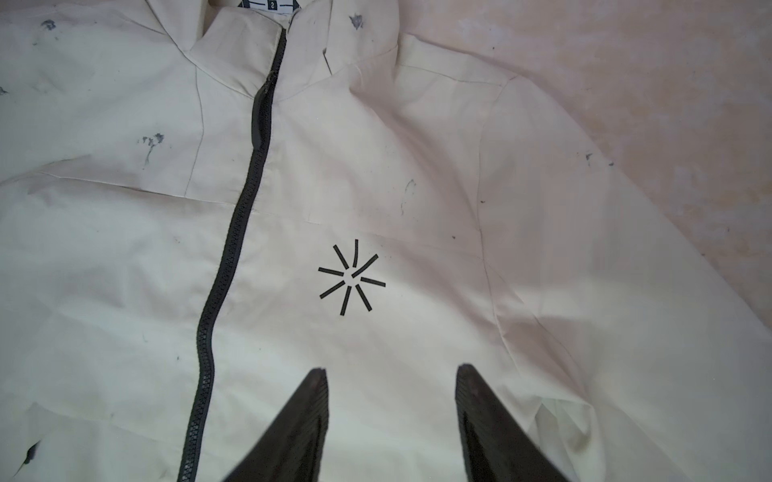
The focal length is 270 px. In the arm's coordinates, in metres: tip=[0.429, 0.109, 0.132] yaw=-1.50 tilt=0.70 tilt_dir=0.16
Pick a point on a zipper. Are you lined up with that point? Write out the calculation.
Zipper: at (263, 99)
Where the gripper would land, going straight down: (398, 348)
Gap right in the picture ≈ -0.119 m
Gap up in the picture ≈ 0.193 m
Picture right, in the arm's axes = (cos(yaw), sin(yaw)) = (cos(-1.50), sin(-1.50)) = (0.071, -0.997)
Picture up, in the arm's axes = (-sin(yaw), cos(yaw)) = (0.997, 0.071)
Move = gap right × picture right + gap up × picture up = -0.119 × (0.071, -0.997) + 0.193 × (0.997, 0.071) = (0.184, 0.132) m
Goal = tip + move = (0.429, 0.109) + (0.184, 0.132) = (0.613, 0.241) m
Distance to move = √(0.184² + 0.132²) = 0.226 m
Lined up (within 0.02 m)? 0.226 ≥ 0.02, so no
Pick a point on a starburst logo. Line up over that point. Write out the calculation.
Starburst logo: at (347, 282)
Where the gripper would land, going straight down: (398, 348)
Gap right in the picture ≈ -0.038 m
Gap up in the picture ≈ 0.044 m
Picture right, in the arm's axes = (cos(yaw), sin(yaw)) = (cos(-1.50), sin(-1.50)) = (0.071, -0.997)
Picture up, in the arm's axes = (-sin(yaw), cos(yaw)) = (0.997, 0.071)
Move = gap right × picture right + gap up × picture up = -0.038 × (0.071, -0.997) + 0.044 × (0.997, 0.071) = (0.041, 0.041) m
Goal = tip + move = (0.429, 0.109) + (0.041, 0.041) = (0.470, 0.150) m
Distance to move = √(0.041² + 0.041²) = 0.058 m
Already lined up (within 0.02 m)? 0.058 ≥ 0.02, so no
